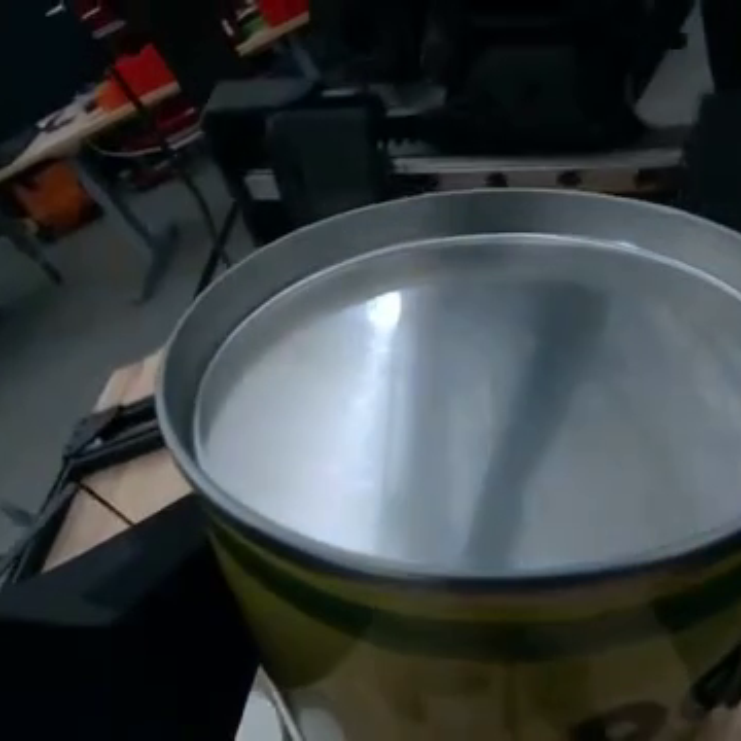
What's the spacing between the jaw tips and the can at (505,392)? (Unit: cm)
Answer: 3.3
